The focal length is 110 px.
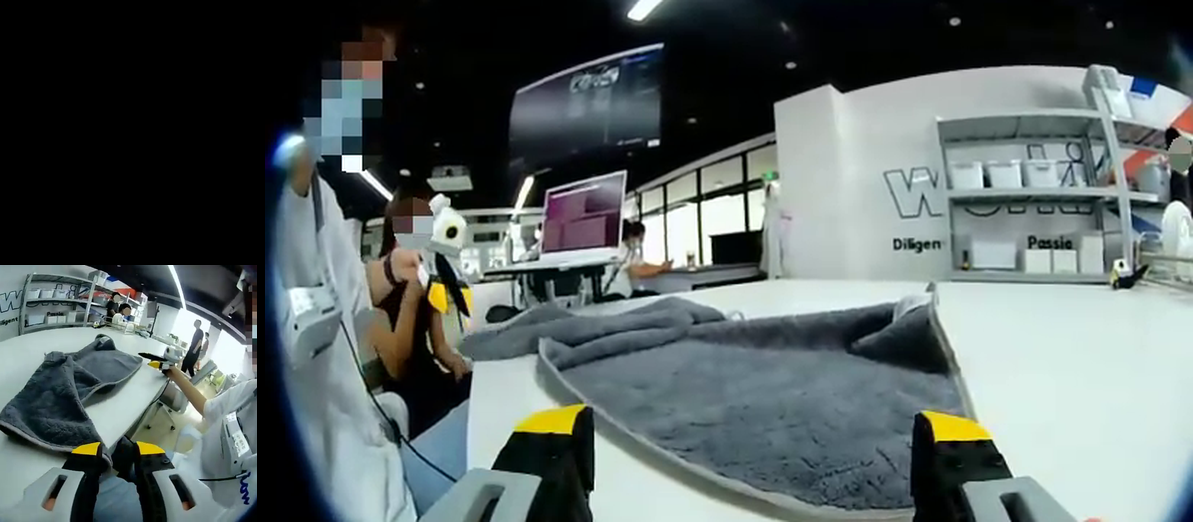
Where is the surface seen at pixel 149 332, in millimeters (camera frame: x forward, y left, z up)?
(2120, -470, 1268)

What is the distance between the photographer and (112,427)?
8.48 inches

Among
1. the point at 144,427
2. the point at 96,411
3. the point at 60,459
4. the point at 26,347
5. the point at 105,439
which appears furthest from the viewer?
the point at 144,427

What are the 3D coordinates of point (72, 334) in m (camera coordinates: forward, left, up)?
(0.747, 0.435, 0.477)

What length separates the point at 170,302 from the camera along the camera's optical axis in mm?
4120

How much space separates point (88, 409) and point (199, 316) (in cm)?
636.5

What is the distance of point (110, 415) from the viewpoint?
0.782 feet

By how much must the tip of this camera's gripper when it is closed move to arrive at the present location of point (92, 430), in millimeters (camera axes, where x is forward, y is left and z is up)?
(55, 45, -12)

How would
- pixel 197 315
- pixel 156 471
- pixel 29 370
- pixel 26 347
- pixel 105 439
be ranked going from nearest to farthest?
pixel 156 471 < pixel 105 439 < pixel 29 370 < pixel 26 347 < pixel 197 315

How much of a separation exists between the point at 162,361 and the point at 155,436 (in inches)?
36.83

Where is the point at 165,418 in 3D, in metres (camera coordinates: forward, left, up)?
(1.427, -0.490, -0.326)

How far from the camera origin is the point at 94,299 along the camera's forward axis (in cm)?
223.3

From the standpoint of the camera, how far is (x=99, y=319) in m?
2.886

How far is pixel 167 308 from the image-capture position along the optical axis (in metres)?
4.434

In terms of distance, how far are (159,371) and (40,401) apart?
0.505 m

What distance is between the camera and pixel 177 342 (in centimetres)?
337.3

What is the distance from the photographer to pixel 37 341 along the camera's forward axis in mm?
494

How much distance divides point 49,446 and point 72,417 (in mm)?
73

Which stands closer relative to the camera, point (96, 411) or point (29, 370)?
point (96, 411)

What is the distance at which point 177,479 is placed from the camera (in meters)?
0.053

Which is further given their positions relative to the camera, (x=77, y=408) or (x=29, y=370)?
(x=29, y=370)

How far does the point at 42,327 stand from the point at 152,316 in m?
2.263

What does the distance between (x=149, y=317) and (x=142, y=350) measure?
188.4 centimetres

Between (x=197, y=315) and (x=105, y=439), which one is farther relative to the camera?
(x=197, y=315)

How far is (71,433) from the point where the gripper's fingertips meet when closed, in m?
0.081

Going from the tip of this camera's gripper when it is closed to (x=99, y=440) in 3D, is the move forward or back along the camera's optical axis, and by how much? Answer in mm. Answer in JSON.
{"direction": "forward", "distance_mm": 49}

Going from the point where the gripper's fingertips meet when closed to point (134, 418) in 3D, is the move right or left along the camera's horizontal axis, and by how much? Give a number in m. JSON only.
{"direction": "right", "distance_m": 0.029}
